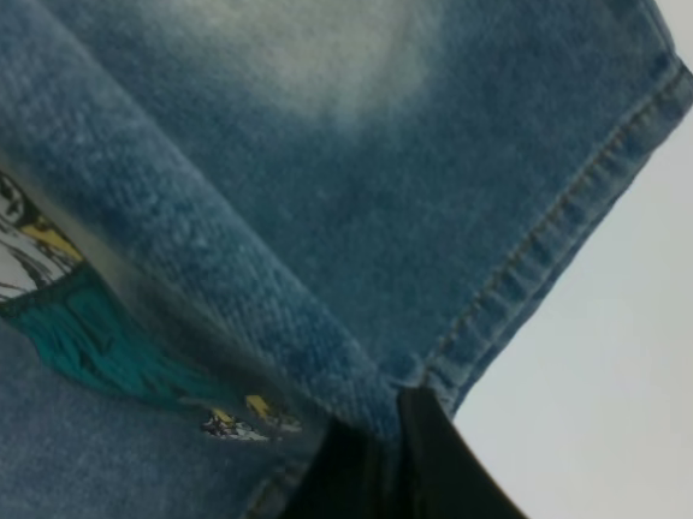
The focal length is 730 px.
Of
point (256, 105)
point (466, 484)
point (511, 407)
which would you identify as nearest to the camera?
point (466, 484)

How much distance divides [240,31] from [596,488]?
0.905ft

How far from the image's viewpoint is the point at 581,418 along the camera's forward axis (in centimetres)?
34.9

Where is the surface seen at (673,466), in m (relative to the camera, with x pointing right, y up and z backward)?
(0.172, -0.109, -0.385)

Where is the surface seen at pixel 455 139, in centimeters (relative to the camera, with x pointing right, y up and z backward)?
(3.8, 4.1, -25.2)

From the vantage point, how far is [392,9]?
0.24 m

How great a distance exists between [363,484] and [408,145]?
171 mm

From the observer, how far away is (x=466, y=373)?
26.7cm

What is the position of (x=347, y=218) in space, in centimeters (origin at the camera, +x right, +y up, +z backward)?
(0.0, 1.4, -24.3)

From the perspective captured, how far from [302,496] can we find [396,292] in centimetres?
16.8

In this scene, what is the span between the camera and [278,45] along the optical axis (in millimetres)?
226

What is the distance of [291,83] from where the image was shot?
0.754 ft

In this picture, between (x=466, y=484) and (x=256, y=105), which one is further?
(x=256, y=105)

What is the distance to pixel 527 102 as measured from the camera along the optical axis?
10.21 inches

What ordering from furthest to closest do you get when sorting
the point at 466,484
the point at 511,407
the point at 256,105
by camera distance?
the point at 511,407 > the point at 256,105 > the point at 466,484

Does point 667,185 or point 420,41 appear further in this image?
point 667,185

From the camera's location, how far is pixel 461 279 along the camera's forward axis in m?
0.26

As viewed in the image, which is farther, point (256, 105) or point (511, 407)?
point (511, 407)

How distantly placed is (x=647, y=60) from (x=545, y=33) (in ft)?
0.15

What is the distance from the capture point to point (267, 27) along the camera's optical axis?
0.22 metres

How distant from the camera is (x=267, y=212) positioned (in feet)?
0.76

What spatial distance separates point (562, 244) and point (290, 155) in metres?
0.11

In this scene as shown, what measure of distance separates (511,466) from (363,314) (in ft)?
0.43
